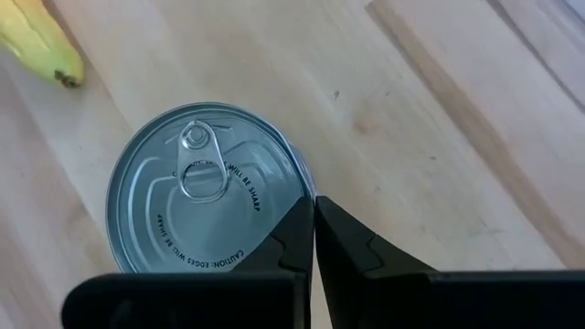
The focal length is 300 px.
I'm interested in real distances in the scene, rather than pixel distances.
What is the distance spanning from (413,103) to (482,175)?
4.3cm

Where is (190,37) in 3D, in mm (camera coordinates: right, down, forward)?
(-52, -65, 154)

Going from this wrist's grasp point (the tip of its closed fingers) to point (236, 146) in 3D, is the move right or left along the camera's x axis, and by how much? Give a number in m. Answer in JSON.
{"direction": "left", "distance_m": 0.032}

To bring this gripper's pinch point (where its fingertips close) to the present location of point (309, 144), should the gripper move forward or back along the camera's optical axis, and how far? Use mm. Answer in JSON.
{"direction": "forward", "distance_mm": 33}

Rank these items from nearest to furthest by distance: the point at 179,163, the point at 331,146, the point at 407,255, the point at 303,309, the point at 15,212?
the point at 303,309 → the point at 407,255 → the point at 179,163 → the point at 331,146 → the point at 15,212

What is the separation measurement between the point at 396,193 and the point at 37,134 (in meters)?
0.198

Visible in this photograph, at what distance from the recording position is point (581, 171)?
0.403ft

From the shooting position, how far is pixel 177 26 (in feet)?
0.509

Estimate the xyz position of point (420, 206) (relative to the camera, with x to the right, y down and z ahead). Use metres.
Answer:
(0.058, 0.019, 0.133)

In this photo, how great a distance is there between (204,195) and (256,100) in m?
0.056

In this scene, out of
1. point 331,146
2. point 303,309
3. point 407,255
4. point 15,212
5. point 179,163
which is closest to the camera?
point 303,309

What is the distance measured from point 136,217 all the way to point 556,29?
193mm

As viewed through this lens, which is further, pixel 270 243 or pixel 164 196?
pixel 164 196

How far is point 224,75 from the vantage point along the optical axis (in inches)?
5.91

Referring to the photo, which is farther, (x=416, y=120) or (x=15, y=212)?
(x=15, y=212)

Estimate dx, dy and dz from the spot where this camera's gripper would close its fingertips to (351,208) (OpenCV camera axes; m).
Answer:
(0.018, 0.003, 0.029)

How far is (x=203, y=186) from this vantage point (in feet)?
0.383

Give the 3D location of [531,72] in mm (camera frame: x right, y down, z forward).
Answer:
(104, -39, 127)

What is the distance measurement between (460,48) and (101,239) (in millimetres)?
203

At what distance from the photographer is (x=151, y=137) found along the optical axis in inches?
4.70

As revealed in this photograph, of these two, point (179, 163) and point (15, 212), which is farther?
point (15, 212)

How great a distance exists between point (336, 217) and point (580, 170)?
0.115m

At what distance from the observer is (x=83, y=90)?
6.43 inches

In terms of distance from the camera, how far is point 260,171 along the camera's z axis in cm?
11.7

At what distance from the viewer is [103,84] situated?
0.161 m

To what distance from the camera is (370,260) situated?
0.203ft

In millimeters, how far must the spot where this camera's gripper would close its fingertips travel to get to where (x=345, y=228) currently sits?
32
